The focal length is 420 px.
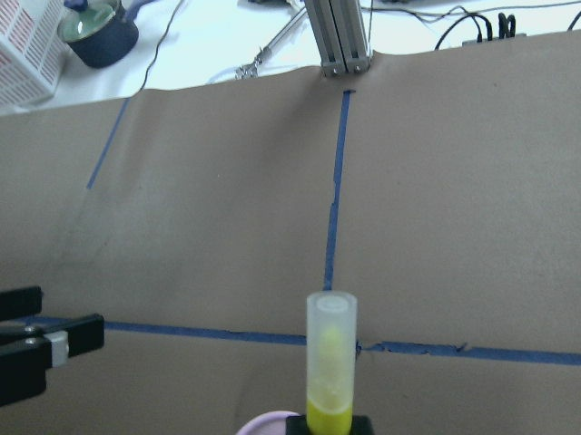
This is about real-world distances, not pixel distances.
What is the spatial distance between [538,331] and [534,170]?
171mm

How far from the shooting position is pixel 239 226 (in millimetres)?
524

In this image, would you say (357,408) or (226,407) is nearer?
(357,408)

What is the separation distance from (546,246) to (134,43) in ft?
3.248

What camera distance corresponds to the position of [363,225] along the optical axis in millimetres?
471

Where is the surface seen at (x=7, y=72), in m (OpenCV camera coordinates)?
(-0.638, -0.324, 0.938)

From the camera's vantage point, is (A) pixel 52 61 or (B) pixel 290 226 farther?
(A) pixel 52 61

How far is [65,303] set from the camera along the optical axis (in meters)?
0.548

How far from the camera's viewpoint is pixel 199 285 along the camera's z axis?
49.7 cm

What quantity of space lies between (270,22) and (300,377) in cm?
75.5

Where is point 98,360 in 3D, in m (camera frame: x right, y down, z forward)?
(-0.225, 0.168, 0.489)

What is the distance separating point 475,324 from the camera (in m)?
0.383

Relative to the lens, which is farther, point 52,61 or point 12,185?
point 52,61

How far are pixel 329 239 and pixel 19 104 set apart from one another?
932mm

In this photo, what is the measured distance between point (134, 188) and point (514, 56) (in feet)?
1.776

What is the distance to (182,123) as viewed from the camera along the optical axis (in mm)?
658

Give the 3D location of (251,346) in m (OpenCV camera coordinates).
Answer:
(-0.042, 0.137, 0.439)

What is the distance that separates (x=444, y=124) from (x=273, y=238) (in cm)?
24.7

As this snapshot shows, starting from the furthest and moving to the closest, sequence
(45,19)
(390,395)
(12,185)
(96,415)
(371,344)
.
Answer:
(45,19) → (12,185) → (96,415) → (371,344) → (390,395)

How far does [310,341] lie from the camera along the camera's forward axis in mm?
141

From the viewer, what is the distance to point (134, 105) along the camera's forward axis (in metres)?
0.721

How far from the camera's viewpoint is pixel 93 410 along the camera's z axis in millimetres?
459

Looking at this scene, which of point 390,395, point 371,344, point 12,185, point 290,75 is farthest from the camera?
point 12,185
